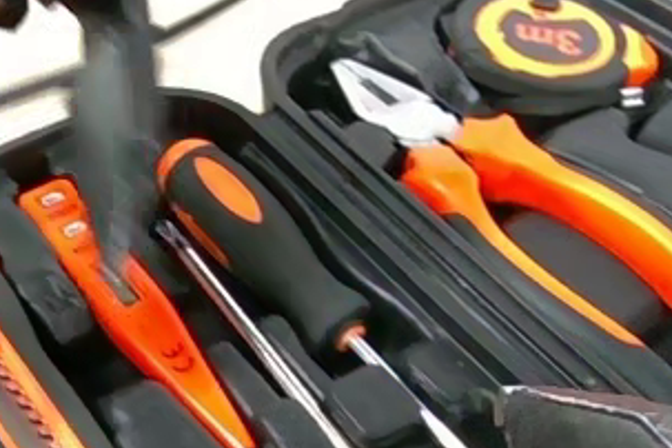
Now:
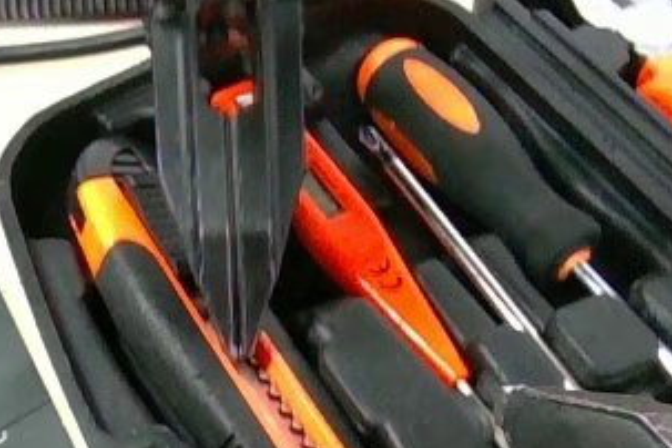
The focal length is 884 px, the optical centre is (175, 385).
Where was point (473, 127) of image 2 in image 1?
[256, 216]
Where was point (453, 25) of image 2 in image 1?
[241, 126]
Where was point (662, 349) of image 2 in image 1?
[425, 412]
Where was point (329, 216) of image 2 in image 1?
[127, 305]
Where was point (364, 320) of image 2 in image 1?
[158, 401]
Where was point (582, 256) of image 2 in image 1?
[356, 330]
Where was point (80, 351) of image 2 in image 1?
out of view
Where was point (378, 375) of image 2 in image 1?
out of view
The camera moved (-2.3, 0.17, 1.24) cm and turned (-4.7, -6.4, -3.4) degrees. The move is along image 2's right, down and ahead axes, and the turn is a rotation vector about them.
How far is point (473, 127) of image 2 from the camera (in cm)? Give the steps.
In image 1: (256, 216)
Lens distortion: small
Corrected for the turn = (256, 216) rotated by (4.7, 6.4, 3.4) degrees = (372, 144)
Disparity in x = 372 - 473 = -101 px
Pixels from centre = 372 - 175 = 197 px
Depth = (focal length * move right - pixels from centre * move ahead) / disparity = (884 * (-2.3) - 197 * 1.24) / (-101) = (-2033.2 - 244.28) / (-101) = -2277.48 / (-101) = 22.5 cm
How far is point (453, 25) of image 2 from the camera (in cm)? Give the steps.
In image 1: (241, 126)
Lens distortion: small
Corrected for the turn = (241, 126) rotated by (4.7, 6.4, 3.4) degrees = (363, 48)
Disparity in x = 363 - 453 = -90 px
Pixels from centre = 363 - 175 = 188 px
Depth = (focal length * move right - pixels from centre * move ahead) / disparity = (884 * (-2.3) - 188 * 1.24) / (-90) = (-2033.2 - 233.12) / (-90) = -2266.32 / (-90) = 25.2 cm
